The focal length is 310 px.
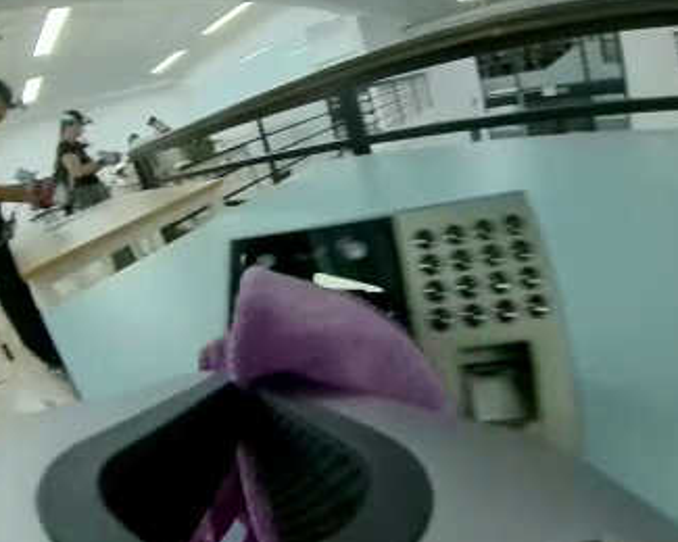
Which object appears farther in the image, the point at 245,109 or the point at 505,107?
the point at 505,107

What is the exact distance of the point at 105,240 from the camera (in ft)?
2.624

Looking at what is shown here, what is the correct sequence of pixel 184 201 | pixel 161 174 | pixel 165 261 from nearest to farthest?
1. pixel 165 261
2. pixel 184 201
3. pixel 161 174

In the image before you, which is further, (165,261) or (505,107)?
(505,107)

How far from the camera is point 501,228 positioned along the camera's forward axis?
140mm

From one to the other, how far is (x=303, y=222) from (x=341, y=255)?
14.50 inches

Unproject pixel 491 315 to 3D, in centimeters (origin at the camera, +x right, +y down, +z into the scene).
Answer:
(6.2, 1.9, 13.2)

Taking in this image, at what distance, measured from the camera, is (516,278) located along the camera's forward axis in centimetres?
13.3

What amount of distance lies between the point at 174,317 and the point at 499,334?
310 millimetres

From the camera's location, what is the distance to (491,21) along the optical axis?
0.592 metres

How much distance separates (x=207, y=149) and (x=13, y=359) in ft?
7.565

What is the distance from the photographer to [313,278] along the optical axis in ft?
0.503

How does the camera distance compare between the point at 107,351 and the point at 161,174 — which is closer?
the point at 107,351

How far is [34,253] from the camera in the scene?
30.41 inches

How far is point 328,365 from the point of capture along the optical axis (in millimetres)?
108

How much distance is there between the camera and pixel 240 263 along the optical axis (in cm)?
16.2

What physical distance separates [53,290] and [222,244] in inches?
26.36

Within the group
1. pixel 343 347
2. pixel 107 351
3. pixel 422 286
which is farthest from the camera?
pixel 107 351

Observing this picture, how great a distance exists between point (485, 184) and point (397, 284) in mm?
413

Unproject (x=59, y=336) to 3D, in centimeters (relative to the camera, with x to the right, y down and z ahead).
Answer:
(-34.4, 10.2, 30.0)

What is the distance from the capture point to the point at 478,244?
14.0 cm

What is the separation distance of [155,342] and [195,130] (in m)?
1.304

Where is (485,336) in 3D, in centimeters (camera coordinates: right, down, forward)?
(5.9, 2.7, 13.0)
